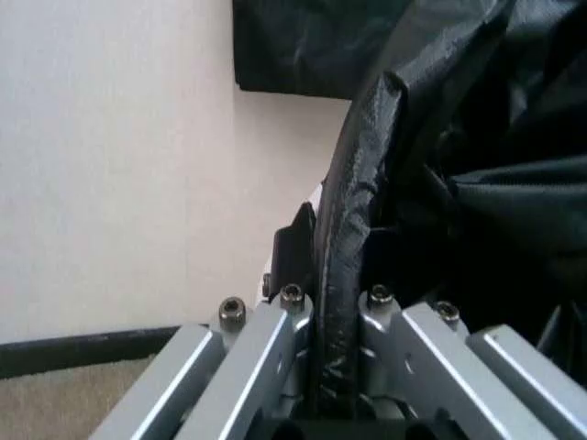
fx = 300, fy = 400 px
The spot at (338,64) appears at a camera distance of 38.2 cm.
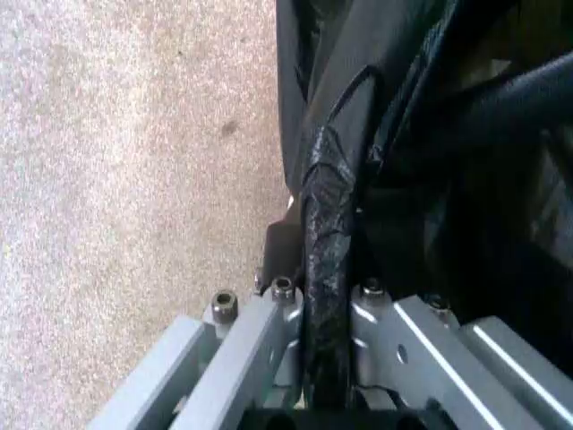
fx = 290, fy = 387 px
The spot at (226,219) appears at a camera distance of 33.8 cm.
